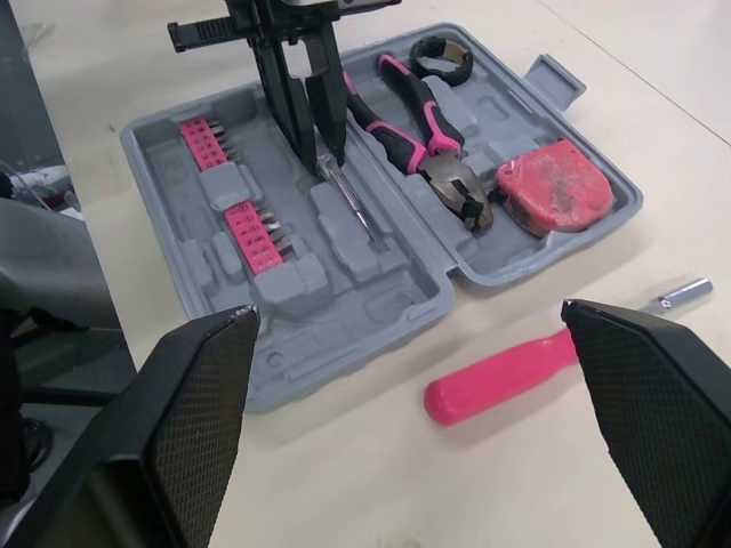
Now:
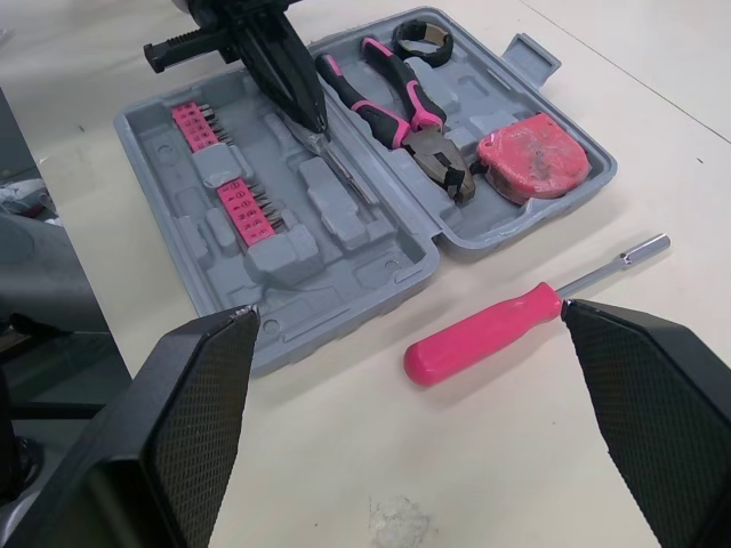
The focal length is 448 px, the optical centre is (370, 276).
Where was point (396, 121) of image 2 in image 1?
[413, 145]
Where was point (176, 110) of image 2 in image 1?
[185, 125]
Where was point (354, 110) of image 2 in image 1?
[369, 131]
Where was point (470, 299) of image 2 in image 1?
[485, 338]
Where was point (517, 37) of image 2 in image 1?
[541, 58]
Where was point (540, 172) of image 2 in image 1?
[562, 204]
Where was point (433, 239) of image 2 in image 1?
[448, 273]
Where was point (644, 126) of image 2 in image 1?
[671, 154]
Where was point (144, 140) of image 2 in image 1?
[151, 156]
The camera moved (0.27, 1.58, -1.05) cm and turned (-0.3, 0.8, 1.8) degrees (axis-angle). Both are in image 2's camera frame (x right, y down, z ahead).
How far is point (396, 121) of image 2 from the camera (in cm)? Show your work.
Match in image 1: (413, 145)
Lens distortion: small
Without the rotation = (413, 145) rotated by (0.3, -0.8, -1.8) degrees = (403, 141)
Disparity in y = 141 - 121 = 20 px
Pixels from centre = 141 - 276 = -135 px
Depth = (focal length * move down - pixels from centre * move ahead) / disparity = (448 * 1.58 - (-135) * (-1.05)) / 20 = (707.84 - 141.75) / 20 = 566.09 / 20 = 28.3 cm
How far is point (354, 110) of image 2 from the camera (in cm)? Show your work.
Match in image 1: (369, 131)
Lens distortion: small
Without the rotation = (369, 131) rotated by (0.3, -0.8, -1.8) degrees = (358, 129)
Disparity in y = 129 - 110 = 19 px
Pixels from centre = 129 - 276 = -147 px
Depth = (focal length * move down - pixels from centre * move ahead) / disparity = (448 * 1.58 - (-147) * (-1.05)) / 19 = (707.84 - 154.35) / 19 = 553.49 / 19 = 29.1 cm
